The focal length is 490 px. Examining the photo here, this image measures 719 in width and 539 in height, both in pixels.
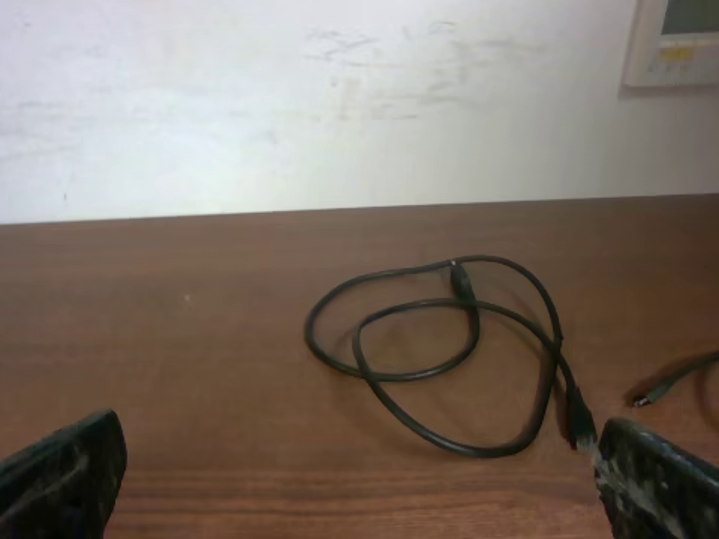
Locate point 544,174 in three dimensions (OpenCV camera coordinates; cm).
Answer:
(23.5, -12.1, 61.3)

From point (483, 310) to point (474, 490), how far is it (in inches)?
7.08

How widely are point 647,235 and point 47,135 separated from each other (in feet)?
2.296

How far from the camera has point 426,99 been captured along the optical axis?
56.3cm

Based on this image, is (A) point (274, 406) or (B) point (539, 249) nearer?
(A) point (274, 406)

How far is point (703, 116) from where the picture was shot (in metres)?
0.581

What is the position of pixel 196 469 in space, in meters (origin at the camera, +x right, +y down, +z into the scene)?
(-0.098, 0.120, 0.293)

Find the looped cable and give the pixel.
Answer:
(436, 352)

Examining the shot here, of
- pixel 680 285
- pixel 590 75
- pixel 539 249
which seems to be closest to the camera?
pixel 680 285

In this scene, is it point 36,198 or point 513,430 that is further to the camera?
point 36,198

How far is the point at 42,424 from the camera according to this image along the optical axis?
327 millimetres

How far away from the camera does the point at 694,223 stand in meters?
0.558

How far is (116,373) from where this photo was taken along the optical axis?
370mm

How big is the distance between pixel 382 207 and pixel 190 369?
0.340m

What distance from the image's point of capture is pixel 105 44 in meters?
0.523

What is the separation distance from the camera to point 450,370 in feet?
1.177

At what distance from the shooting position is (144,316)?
43.4 cm

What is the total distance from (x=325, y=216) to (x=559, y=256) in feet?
0.911
